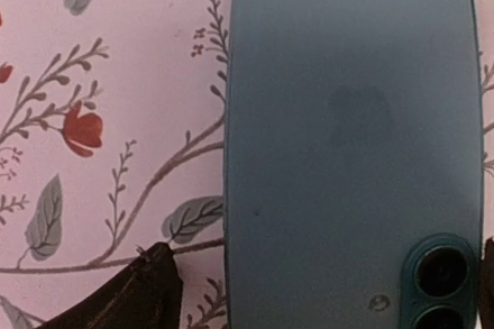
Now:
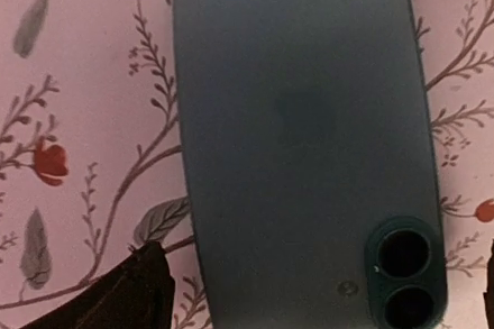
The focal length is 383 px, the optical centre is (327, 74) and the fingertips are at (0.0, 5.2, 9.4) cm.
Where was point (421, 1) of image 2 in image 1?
out of view
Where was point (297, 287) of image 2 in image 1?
[329, 298]
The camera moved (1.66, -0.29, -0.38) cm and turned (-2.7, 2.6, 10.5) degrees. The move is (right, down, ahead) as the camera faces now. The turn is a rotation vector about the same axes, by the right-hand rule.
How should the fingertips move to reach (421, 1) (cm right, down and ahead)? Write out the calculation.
In image 1: out of view, so can't triangulate
Estimated depth ≈ 11.9 cm
Right of the camera = (x − centre x) × depth / focal length = (421 − 327) × 11.9 / 383 = 2.9 cm
Down from the camera = (y − centre y) × depth / focal length = (1 − 74) × 11.9 / 383 = -2.3 cm
From the fingertips = (right, down, depth) − fingertips = (2.9, -2.3, 11.9) − (0.0, 5.2, 9.4) = (2.9, -7.5, 2.5) cm
Is that point where the fingertips would close? no
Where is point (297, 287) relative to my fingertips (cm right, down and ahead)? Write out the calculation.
In image 1: (329, 298)
Lens distortion: too large to triangulate
Estimated depth ≈ 10.0 cm
Right of the camera ≈ -0.9 cm
Down from the camera ≈ 6.2 cm
From the fingertips = (right, down, depth) − fingertips = (-0.9, 6.2, 10.0) − (0.0, 5.2, 9.4) = (-0.9, 1.0, 0.6) cm
Is that point where the fingertips would close? maybe
